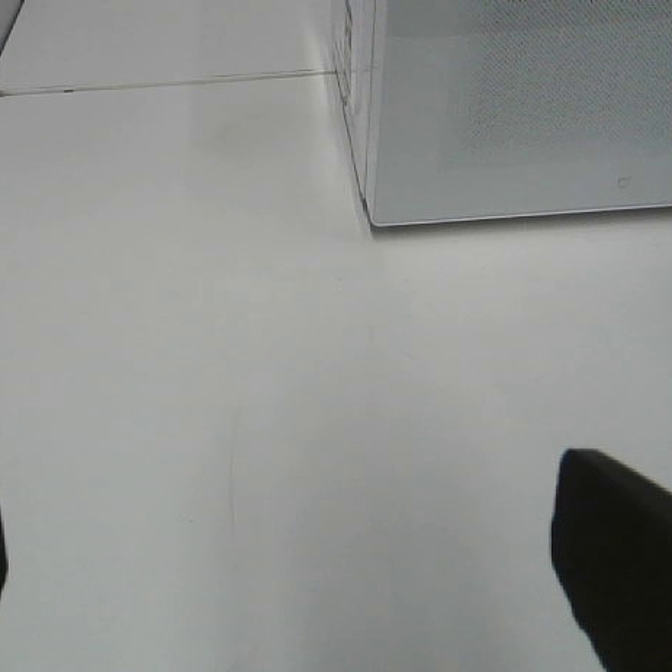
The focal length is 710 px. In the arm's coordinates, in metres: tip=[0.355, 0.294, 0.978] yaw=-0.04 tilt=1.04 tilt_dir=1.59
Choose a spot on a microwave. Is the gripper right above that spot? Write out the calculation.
Microwave: at (491, 108)
Going straight down, the gripper lands: below the image
Offset right in the image ≈ 0.134 m
Offset up in the image ≈ 0.357 m
Image right, in the arm's axes = (cos(yaw), sin(yaw)) = (cos(-0.04), sin(-0.04)) = (0.999, -0.040)
Image up, in the arm's axes = (-sin(yaw), cos(yaw)) = (0.040, 0.999)
Move = offset right · image right + offset up · image up = 0.134 · (0.999, -0.040) + 0.357 · (0.040, 0.999) = (0.148, 0.351) m
New position = tip + move = (0.355, 0.294) + (0.148, 0.351) = (0.503, 0.645) m
Length of the move = √(0.148² + 0.351²) = 0.381 m
Lined up (within 0.02 m)? 0.381 ≥ 0.02, so no
